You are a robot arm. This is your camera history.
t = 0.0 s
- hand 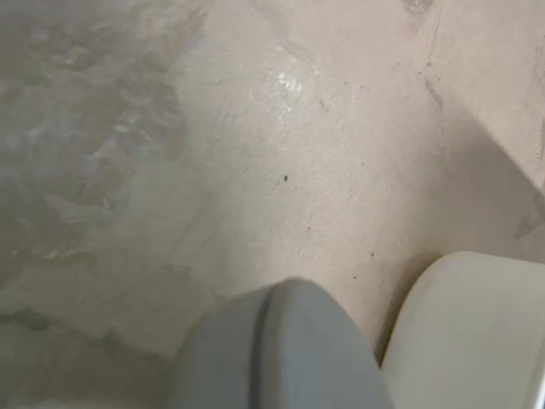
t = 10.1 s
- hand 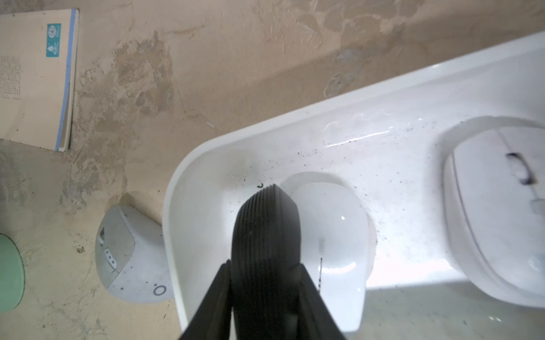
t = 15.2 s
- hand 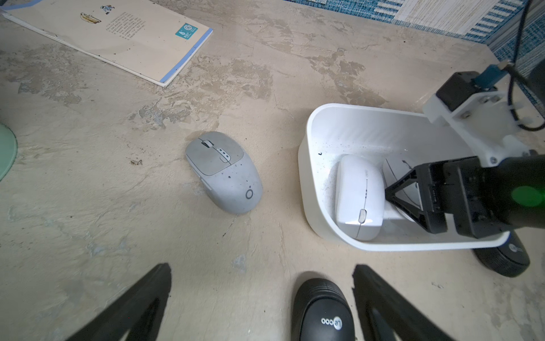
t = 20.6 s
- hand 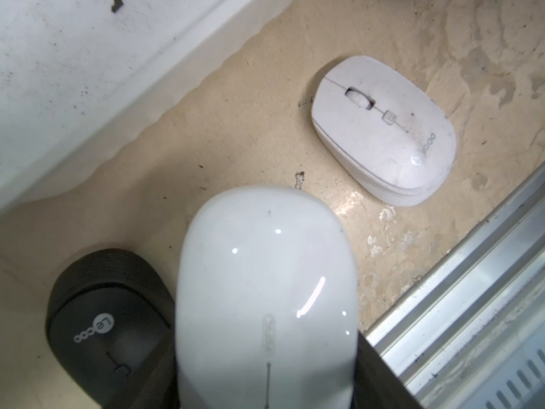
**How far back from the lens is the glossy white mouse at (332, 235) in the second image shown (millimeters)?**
121

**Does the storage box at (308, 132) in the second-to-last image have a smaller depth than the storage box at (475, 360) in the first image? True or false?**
false

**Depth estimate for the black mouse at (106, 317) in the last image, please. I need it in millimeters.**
119

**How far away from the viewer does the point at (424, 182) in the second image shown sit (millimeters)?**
128

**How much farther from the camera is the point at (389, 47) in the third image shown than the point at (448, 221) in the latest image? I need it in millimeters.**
275

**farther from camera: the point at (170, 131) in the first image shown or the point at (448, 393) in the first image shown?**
point at (448, 393) in the first image shown

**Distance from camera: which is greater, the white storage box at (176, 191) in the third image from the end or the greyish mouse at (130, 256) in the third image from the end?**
greyish mouse

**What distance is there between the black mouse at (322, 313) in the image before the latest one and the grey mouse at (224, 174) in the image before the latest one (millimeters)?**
157

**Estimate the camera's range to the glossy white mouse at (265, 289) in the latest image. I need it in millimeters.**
74

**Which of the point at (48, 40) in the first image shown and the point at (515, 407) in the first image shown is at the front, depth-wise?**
point at (48, 40) in the first image shown

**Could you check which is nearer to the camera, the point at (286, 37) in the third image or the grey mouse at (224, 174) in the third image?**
grey mouse at (224, 174) in the third image

